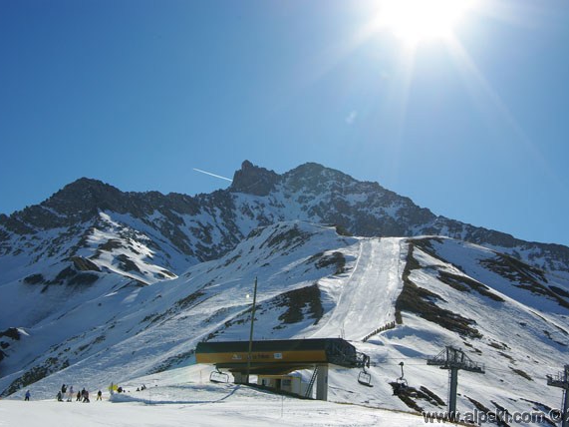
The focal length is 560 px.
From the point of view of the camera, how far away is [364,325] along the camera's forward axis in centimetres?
7228

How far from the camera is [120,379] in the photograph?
6940 centimetres

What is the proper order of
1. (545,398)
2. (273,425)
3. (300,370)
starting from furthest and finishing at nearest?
(545,398) > (300,370) > (273,425)

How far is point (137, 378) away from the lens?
60.9 m

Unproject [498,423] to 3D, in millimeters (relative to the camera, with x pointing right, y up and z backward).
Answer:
(17905, -17563, -46248)

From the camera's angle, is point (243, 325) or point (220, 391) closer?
point (220, 391)

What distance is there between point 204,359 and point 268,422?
74.1ft

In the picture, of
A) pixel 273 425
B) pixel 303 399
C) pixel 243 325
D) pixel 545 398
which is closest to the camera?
pixel 273 425

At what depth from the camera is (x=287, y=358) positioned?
42.8 m

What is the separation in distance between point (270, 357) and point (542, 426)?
2554cm

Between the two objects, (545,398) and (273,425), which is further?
(545,398)

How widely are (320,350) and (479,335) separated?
42.3 metres

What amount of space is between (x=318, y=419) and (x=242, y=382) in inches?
725

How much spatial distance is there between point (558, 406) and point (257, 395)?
3452 cm

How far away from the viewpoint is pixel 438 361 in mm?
44734

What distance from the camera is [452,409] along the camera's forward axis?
41949 millimetres

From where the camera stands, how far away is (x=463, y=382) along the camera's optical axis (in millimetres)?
53349

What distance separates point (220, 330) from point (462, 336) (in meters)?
32.5

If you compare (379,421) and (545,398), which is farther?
(545,398)

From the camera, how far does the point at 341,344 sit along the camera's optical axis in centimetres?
4305

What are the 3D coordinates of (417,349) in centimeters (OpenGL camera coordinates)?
(1462, -1505, -6112)

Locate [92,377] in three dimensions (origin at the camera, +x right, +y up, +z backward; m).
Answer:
(-25.79, -22.05, -74.70)

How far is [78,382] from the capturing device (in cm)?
7321
